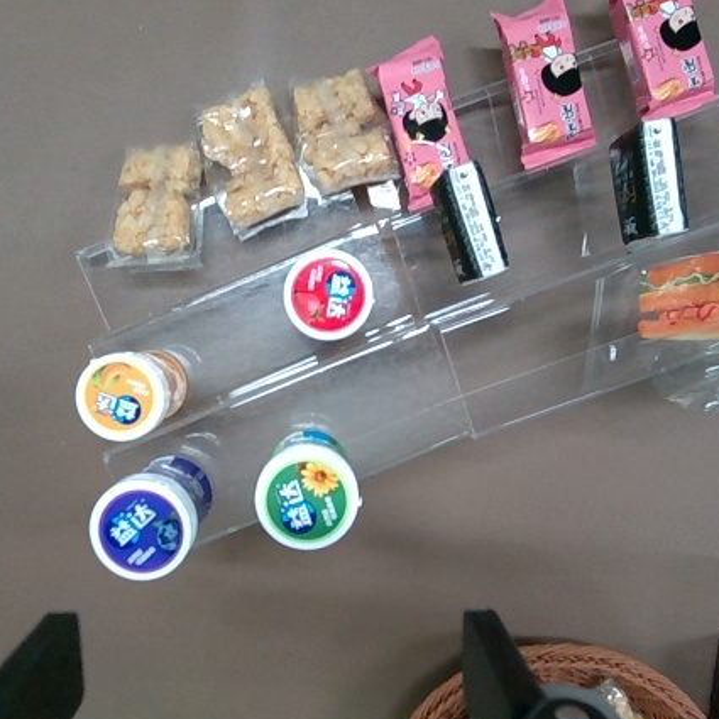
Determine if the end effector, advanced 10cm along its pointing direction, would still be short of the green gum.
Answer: Yes
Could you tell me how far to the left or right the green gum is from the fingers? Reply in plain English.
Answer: Approximately 0.4cm right.
